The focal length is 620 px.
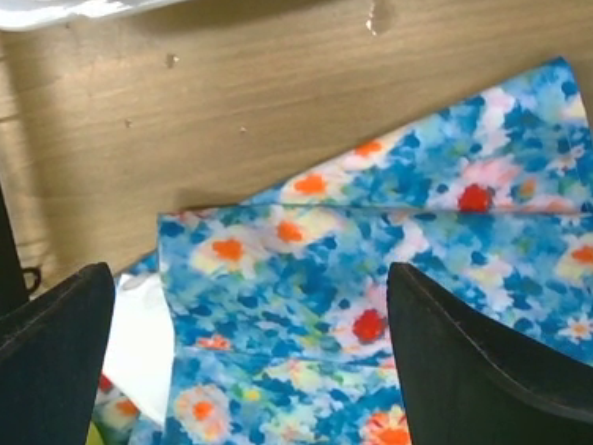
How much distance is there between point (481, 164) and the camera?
1.151 feet

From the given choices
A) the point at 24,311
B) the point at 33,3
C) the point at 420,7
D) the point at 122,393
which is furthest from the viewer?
the point at 122,393

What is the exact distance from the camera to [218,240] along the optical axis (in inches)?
14.01

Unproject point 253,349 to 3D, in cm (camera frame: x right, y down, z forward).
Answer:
(-2.7, 7.8, 38.5)

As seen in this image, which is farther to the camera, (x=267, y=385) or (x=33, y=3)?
(x=267, y=385)

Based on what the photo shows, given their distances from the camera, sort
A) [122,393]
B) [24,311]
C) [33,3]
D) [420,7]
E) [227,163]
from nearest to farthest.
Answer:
[24,311]
[33,3]
[420,7]
[227,163]
[122,393]

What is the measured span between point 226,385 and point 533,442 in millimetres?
344

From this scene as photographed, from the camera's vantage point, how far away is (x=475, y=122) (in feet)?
1.10

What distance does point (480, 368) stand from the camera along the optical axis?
8.5 cm

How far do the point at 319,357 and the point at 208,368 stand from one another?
2.77 inches

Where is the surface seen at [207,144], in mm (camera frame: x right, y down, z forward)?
(-54, -47, 372)

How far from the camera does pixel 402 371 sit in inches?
5.10

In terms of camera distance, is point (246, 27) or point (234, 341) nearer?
point (246, 27)

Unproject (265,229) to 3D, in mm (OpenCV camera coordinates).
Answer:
(-18, 4, 365)

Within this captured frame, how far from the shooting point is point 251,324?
374 millimetres

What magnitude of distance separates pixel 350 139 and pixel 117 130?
0.467 ft

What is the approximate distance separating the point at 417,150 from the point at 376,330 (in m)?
0.11

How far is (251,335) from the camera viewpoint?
0.38 meters

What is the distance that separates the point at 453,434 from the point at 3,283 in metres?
0.33

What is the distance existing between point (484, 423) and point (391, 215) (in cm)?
28.2

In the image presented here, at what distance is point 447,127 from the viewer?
0.34 meters

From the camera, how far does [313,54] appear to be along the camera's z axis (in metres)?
0.35

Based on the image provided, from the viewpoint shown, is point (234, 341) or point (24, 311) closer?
point (24, 311)
